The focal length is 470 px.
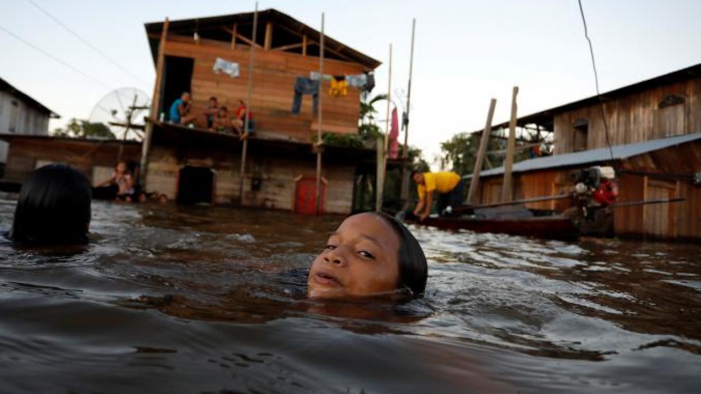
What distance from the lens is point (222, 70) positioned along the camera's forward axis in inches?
599

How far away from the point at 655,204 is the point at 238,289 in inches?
596

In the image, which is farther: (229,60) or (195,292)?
(229,60)

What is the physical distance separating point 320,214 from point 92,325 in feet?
46.5

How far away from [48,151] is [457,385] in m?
21.0

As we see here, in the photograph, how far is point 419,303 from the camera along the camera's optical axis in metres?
2.15

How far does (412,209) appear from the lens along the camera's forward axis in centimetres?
1927

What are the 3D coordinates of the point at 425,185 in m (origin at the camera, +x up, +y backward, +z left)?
(0.27, -11.41, -1.84)

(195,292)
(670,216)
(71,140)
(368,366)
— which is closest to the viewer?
(368,366)

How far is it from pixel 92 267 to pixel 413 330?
1647 millimetres

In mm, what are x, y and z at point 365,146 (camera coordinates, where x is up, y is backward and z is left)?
(1694, -15508, -488)

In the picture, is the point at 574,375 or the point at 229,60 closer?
the point at 574,375

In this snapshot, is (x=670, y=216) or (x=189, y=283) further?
(x=670, y=216)

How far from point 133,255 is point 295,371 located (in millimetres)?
2464

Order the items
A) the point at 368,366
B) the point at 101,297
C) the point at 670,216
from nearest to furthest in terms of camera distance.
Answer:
1. the point at 368,366
2. the point at 101,297
3. the point at 670,216

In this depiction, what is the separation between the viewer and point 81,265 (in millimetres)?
2316

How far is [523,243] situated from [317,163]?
9.29 metres

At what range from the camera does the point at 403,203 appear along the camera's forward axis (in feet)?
56.6

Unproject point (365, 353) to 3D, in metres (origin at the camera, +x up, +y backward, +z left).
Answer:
(-0.40, -1.19, -0.04)

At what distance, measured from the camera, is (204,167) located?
15.8 m

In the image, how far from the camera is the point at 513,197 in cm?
1858

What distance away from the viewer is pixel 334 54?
16.8 m

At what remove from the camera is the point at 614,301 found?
2.46 meters
